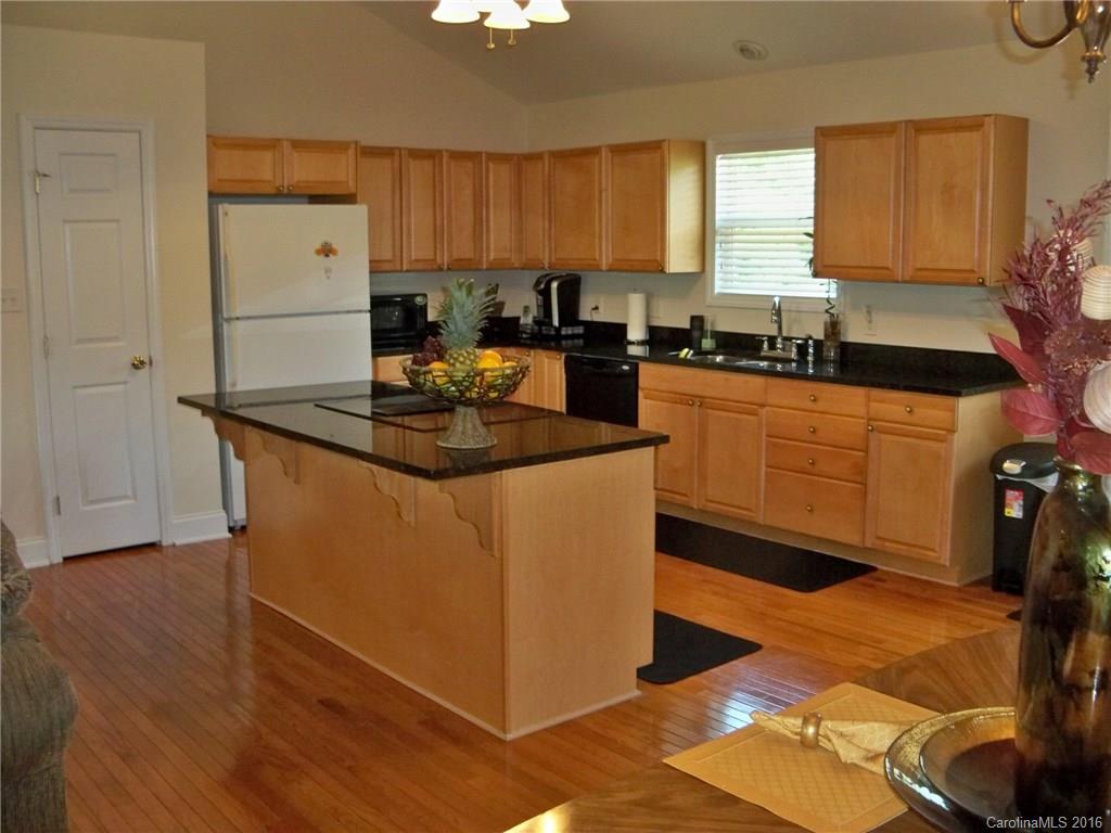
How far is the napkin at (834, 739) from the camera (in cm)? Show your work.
Opposite edges: (751, 714), (904, 731)
Physical span ≈ 24.2 cm
Apparent span = sqrt((904 - 751)^2 + (731 - 714)^2) = 154 px
Focal length ≈ 1120 px
Distance from the camera = focal length * physical span / apparent span = 1120 * 24.2 / 154 = 176.0 cm
